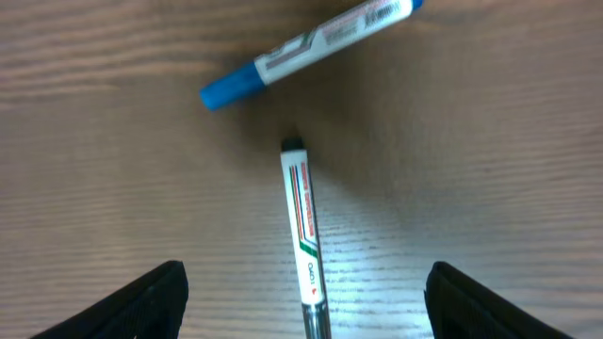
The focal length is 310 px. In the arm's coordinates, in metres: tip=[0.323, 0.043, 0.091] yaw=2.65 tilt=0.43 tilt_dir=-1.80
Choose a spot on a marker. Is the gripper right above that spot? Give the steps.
Marker: pixel (378, 13)
Spot straight below the gripper: (320, 216)
Gap right in the picture ≈ 0.032 m
Gap up in the picture ≈ 0.119 m
Picture right, in the arm's axes = (cos(yaw), sin(yaw)) = (cos(2.65), sin(2.65)) = (-0.882, 0.472)
Picture up, in the arm's axes = (-sin(yaw), cos(yaw)) = (-0.472, -0.882)
Move = gap right × picture right + gap up × picture up = 0.032 × (-0.882, 0.472) + 0.119 × (-0.472, -0.882) = (-0.084, -0.090) m
Target = tip + move = (0.323, 0.043) + (-0.084, -0.090) = (0.239, -0.047) m
Length of the move = √((-0.084)² + (-0.090)²) = 0.123 m
Lined up (within 0.02 m)? 0.123 ≥ 0.02, so no
